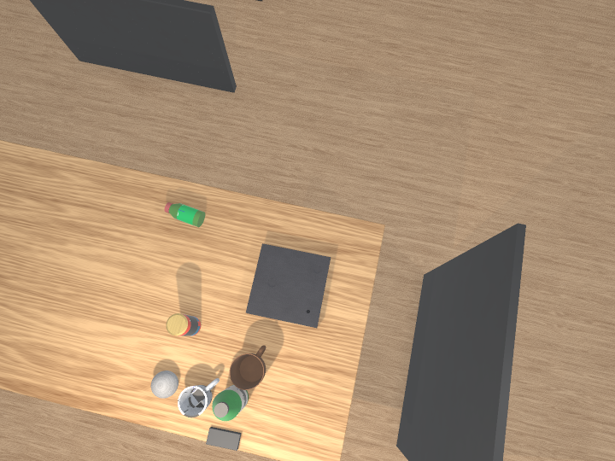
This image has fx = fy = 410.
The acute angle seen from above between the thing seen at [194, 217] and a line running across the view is 20°.
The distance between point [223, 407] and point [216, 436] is 8.1 inches.
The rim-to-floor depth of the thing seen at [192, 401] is 3.0 inches.
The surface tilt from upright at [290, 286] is 90°.
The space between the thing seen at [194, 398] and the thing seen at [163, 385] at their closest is 1.0 inches.
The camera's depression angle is 75°.
